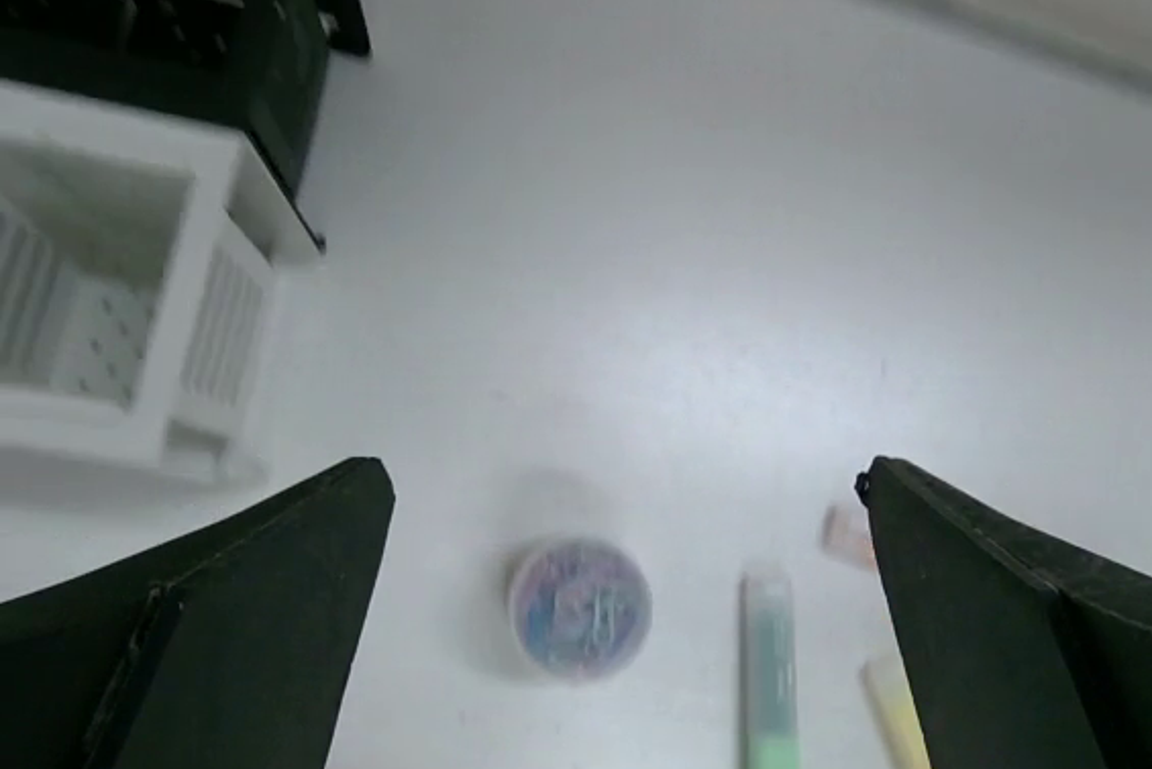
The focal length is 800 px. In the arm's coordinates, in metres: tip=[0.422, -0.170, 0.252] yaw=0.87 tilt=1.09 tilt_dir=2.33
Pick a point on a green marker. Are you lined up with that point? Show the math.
Green marker: pixel (767, 594)
Going straight down, the gripper lands at: (537, 510)
Offset right in the image ≈ 0.112 m
Offset up in the image ≈ -0.039 m
Image right, in the arm's axes = (cos(yaw), sin(yaw)) = (cos(0.87), sin(0.87)) = (0.645, 0.764)
Image up, in the arm's axes = (-sin(yaw), cos(yaw)) = (-0.764, 0.645)
Move = offset right · image right + offset up · image up = 0.112 · (0.645, 0.764) + (-0.039) · (-0.764, 0.645) = (0.102, 0.060) m
Target = tip + move = (0.422, -0.170) + (0.102, 0.060) = (0.524, -0.110) m
Distance to move = √(0.102² + 0.060²) = 0.118 m
Lined up (within 0.02 m)? 0.118 ≥ 0.02, so no
